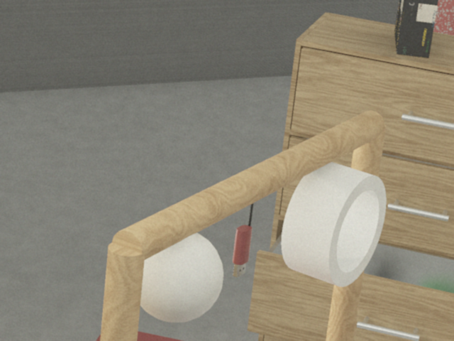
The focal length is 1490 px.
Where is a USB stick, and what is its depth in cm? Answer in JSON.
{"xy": [241, 249], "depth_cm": 122.7}
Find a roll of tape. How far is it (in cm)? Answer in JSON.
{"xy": [325, 219], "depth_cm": 127.2}
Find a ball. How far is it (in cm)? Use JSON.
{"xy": [182, 280], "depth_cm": 111.1}
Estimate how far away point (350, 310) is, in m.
1.45
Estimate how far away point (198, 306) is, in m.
1.12
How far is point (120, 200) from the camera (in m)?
4.01
